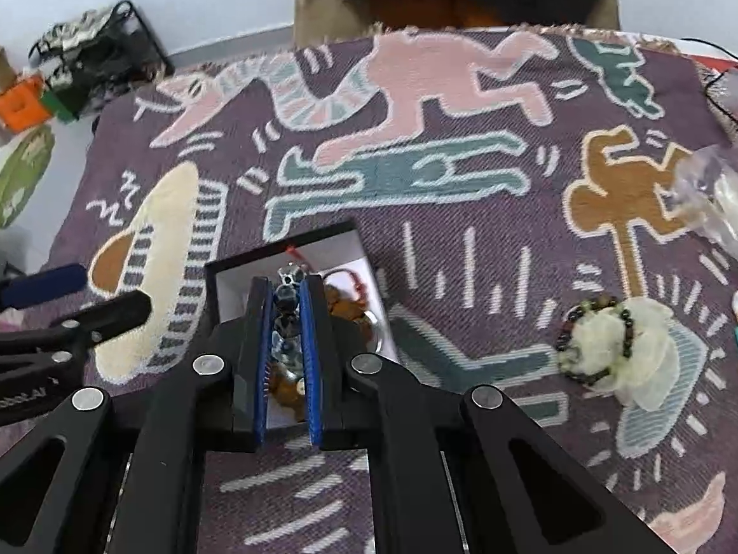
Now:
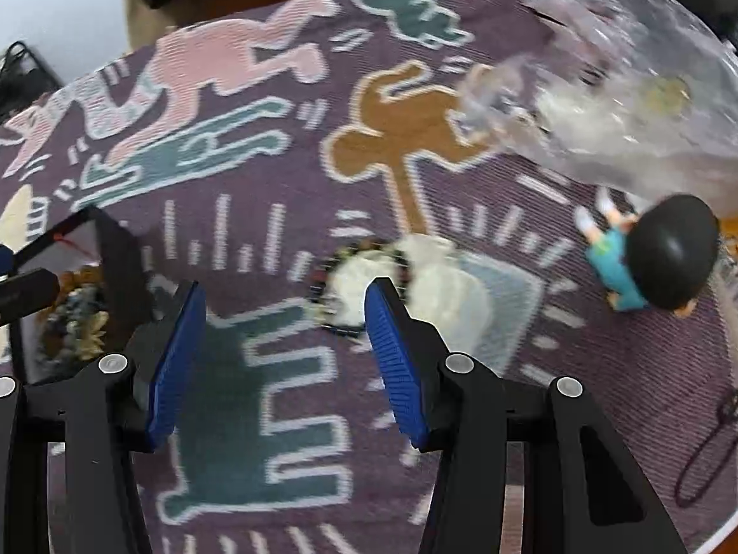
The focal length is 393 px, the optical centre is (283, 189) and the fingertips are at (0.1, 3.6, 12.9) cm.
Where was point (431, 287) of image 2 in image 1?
[648, 346]
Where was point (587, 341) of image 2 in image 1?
[725, 401]
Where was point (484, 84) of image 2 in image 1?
[685, 166]
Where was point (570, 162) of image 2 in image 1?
out of view
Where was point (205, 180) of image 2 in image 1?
[447, 207]
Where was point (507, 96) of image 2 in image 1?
[699, 182]
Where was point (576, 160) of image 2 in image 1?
out of view
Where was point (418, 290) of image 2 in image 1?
[638, 346]
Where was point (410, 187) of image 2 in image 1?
[631, 251]
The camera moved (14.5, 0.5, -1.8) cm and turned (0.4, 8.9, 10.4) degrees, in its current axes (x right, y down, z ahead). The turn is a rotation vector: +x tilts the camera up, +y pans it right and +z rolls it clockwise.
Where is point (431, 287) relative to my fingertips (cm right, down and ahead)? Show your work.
Same point in image 1: (648, 346)
Lens distortion: too large to triangulate
Depth ≈ 21.7 cm
Right of the camera ≈ 8.8 cm
Down from the camera ≈ 5.9 cm
From the fingertips = (right, down, depth) - fingertips = (8.8, 5.9, 21.7) - (0.1, 3.6, 12.9) = (8.7, 2.3, 8.8) cm
Between the fingers? no
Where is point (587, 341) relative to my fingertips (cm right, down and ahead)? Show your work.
Same point in image 1: (725, 401)
Lens distortion: too large to triangulate
Depth ≈ 17.2 cm
Right of the camera ≈ 18.5 cm
Down from the camera ≈ 9.3 cm
From the fingertips = (right, down, depth) - fingertips = (18.5, 9.3, 17.2) - (0.1, 3.6, 12.9) = (18.4, 5.7, 4.3) cm
Between the fingers? no
